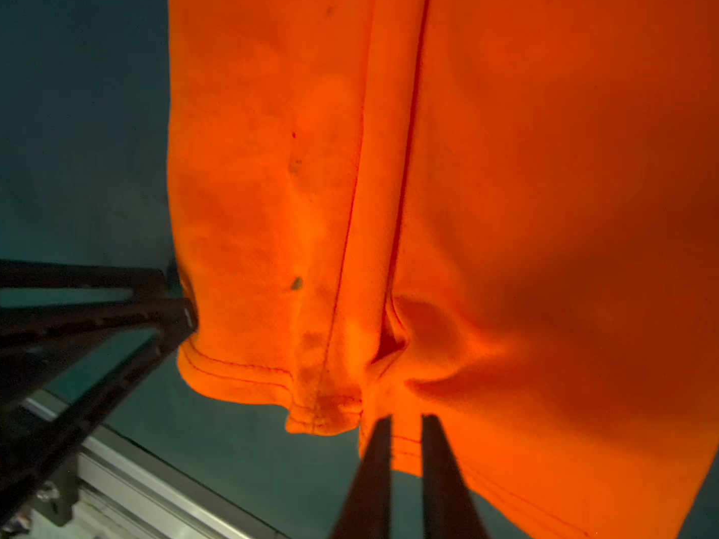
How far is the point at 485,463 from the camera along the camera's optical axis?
0.130 meters

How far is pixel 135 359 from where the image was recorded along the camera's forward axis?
0.146 metres

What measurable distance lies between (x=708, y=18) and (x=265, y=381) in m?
0.191

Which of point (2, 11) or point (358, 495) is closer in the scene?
point (358, 495)

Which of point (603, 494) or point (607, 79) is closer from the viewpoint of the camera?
point (607, 79)

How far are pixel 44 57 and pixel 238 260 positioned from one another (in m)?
0.178

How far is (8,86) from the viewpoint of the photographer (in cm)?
22.8

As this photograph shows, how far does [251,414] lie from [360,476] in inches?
5.80

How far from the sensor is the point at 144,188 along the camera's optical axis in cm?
19.9

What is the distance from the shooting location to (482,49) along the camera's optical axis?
3.89 inches

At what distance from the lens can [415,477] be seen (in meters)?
0.169

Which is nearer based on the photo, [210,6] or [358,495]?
[358,495]

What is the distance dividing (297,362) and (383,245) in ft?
0.198

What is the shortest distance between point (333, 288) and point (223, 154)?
66mm

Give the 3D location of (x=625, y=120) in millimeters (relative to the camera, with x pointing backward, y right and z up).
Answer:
(-90, 79, 42)

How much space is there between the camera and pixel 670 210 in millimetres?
92

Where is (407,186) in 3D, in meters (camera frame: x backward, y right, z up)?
(-0.118, 0.018, 0.028)

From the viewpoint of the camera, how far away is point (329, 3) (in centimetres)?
11.3

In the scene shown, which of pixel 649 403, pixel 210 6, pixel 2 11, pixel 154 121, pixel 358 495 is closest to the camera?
pixel 358 495

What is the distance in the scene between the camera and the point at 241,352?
157 mm

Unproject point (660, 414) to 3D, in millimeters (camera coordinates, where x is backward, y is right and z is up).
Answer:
(-102, 97, -44)

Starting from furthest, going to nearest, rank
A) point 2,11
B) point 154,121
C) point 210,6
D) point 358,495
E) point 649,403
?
point 2,11 > point 154,121 > point 210,6 > point 649,403 > point 358,495

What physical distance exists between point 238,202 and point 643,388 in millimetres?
160
